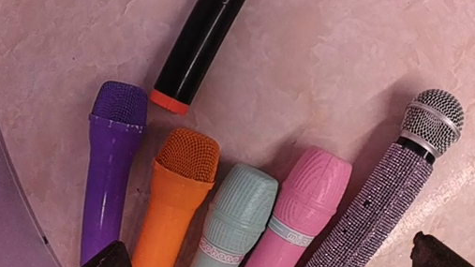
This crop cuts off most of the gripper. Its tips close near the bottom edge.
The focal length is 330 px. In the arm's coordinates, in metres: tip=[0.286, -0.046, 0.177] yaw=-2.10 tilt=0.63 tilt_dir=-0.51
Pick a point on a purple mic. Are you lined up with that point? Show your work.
Purple mic: pixel (112, 153)
Spot straight below the gripper: (274, 201)
Offset right in the picture ≈ -0.120 m
Offset up in the picture ≈ 0.035 m
Picture right, in the arm's axes = (cos(yaw), sin(yaw)) = (cos(-2.10), sin(-2.10)) = (-0.505, -0.863)
Picture up, in the arm's axes = (-sin(yaw), cos(yaw)) = (0.863, -0.505)
Move = offset right · picture right + offset up · picture up = -0.120 · (-0.505, -0.863) + 0.035 · (0.863, -0.505) = (0.091, 0.086) m
New position = tip + move = (0.286, -0.046) + (0.091, 0.086) = (0.377, 0.040) m
Length of the move = √(0.091² + 0.086²) = 0.125 m
Lined up (within 0.02 m)? 0.125 ≥ 0.02, so no
